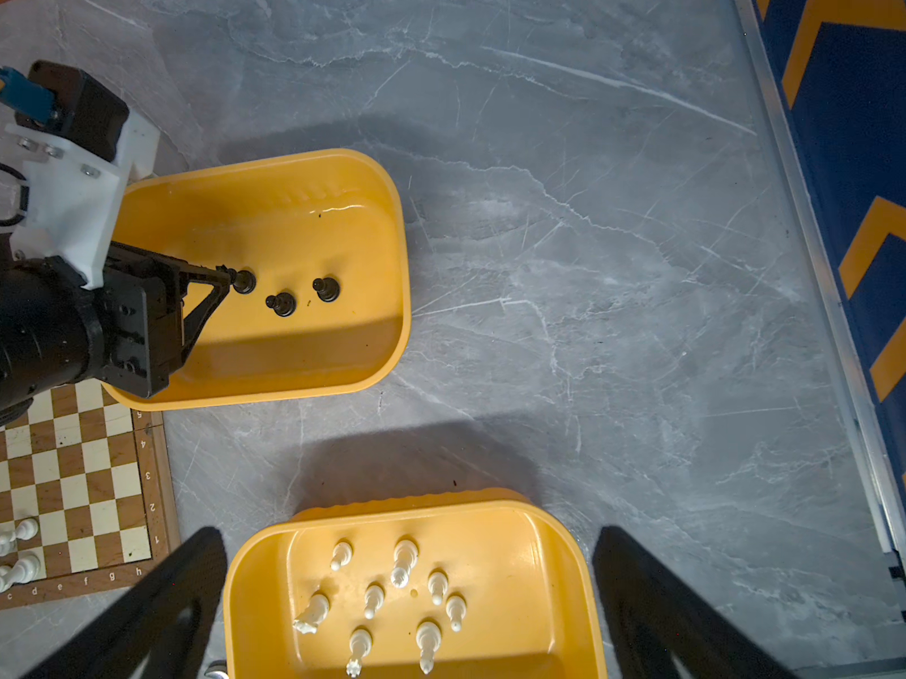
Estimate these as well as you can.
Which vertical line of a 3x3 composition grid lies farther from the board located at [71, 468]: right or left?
right

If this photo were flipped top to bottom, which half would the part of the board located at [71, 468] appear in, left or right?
left

